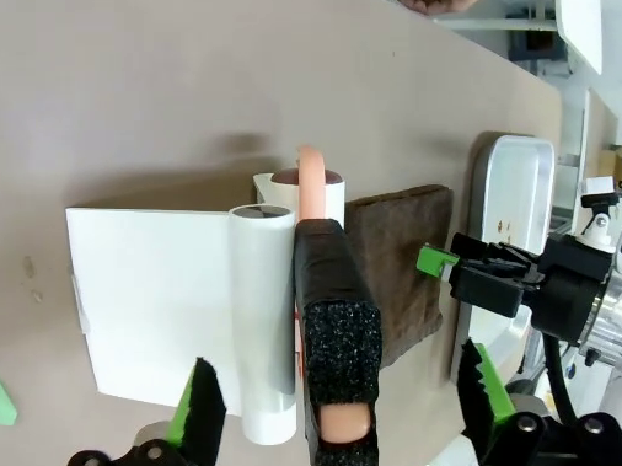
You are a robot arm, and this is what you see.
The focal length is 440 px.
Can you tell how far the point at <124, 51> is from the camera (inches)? 7.6 in.
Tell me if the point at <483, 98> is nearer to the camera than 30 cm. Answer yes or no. No.
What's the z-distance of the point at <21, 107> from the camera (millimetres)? 164 mm.
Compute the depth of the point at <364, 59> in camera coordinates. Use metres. 0.322 m.
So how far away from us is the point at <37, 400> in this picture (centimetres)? 19.0 cm.
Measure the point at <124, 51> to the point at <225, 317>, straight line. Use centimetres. 13.8 cm.
